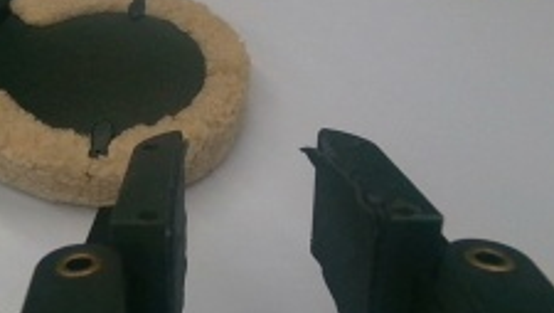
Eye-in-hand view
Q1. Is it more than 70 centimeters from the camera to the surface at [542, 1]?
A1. no

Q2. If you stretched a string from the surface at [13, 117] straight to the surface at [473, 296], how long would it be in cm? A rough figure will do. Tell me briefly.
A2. Around 19 centimeters, point to point.

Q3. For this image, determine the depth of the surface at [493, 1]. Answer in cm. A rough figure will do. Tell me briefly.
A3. Maybe 37 centimeters.

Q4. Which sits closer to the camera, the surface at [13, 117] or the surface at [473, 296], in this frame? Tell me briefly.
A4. That's the surface at [473, 296].

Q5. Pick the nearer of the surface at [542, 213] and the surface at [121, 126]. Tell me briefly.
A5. Should be the surface at [121, 126].

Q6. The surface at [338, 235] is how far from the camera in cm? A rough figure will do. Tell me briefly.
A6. The depth is 9 centimeters.

